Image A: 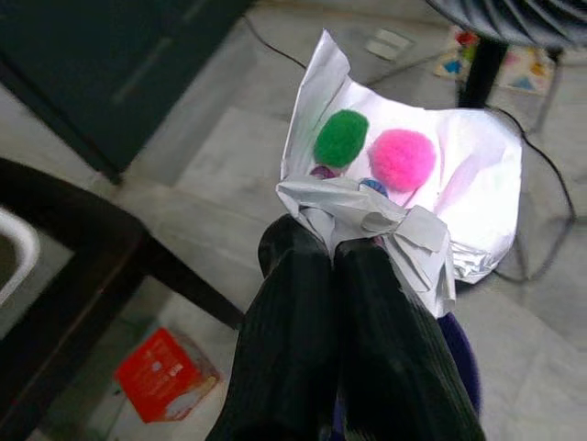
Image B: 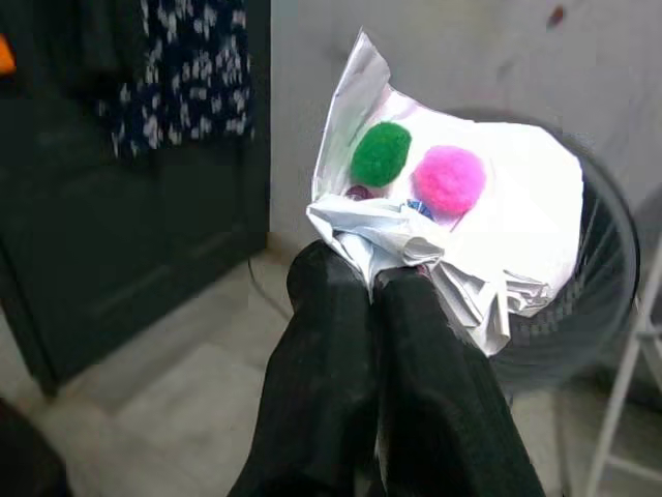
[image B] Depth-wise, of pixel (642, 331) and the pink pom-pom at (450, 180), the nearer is the pink pom-pom at (450, 180).
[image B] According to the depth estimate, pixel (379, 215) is 91 mm from the camera.
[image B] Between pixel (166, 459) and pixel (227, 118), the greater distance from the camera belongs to pixel (227, 118).
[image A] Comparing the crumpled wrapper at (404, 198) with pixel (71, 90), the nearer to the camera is the crumpled wrapper at (404, 198).
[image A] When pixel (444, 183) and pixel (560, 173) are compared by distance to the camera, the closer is pixel (444, 183).
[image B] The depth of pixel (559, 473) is 879 mm.
